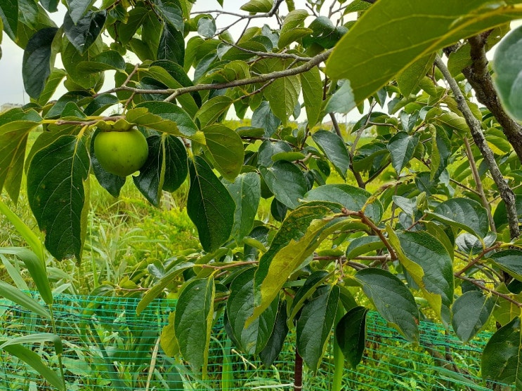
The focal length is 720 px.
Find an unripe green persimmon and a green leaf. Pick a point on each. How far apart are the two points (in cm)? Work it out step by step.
Unripe green persimmon: at (121, 151), depth ~ 77.6 cm
Green leaf: at (60, 194), depth ~ 76.3 cm
Offset in the image plane ~ 7.8 cm
Depth offset = 77.6 - 76.3 = 1.3 cm
Distance = sqrt(offset in the image plane**2 + depth offset**2) = sqrt(7.8**2 + 1.3**2) = 7.9 cm
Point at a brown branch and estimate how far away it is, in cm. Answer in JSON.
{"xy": [478, 183], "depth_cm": 137.8}
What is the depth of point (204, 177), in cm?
84.2
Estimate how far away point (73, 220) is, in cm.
77.0
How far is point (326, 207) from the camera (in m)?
0.778
